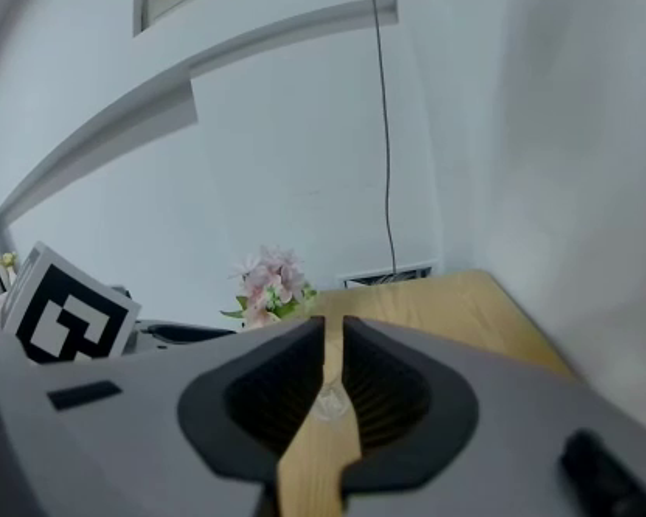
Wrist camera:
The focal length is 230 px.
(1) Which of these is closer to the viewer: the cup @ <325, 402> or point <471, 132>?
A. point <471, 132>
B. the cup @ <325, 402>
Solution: B
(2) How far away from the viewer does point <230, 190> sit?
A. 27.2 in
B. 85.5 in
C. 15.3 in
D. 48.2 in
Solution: A
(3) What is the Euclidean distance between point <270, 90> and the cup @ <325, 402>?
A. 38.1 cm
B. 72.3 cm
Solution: B
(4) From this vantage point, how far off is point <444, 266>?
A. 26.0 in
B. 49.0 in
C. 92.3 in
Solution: A
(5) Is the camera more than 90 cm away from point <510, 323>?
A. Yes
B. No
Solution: B
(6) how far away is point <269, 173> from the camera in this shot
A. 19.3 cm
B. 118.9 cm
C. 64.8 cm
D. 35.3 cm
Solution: C
